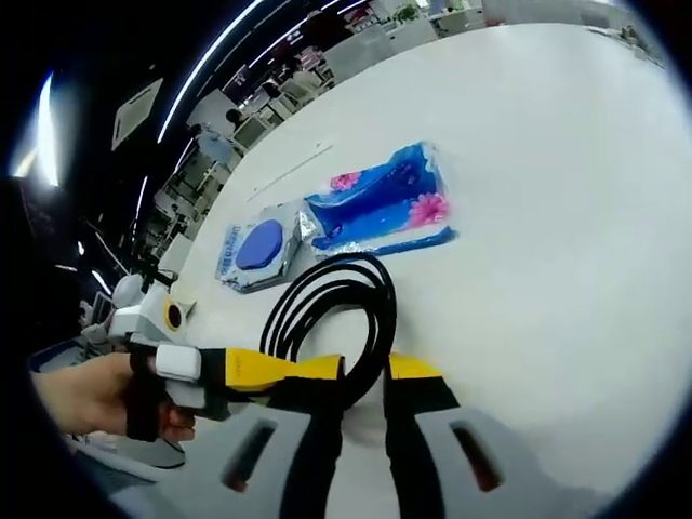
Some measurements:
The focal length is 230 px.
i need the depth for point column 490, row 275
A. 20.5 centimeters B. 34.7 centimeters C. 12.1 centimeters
C

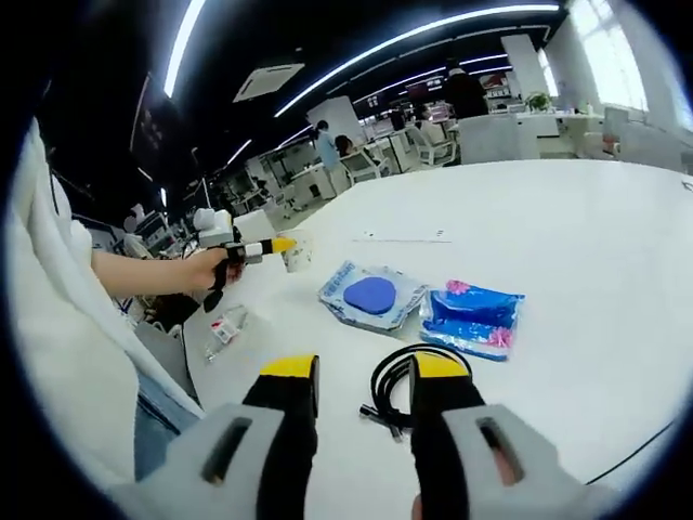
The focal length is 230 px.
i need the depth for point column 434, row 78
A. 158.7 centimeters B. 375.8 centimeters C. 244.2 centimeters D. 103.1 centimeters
C

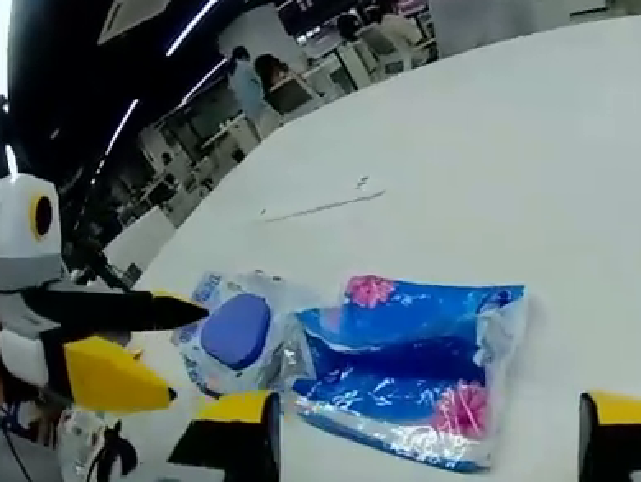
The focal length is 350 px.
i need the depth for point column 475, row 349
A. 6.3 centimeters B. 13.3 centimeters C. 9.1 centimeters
B

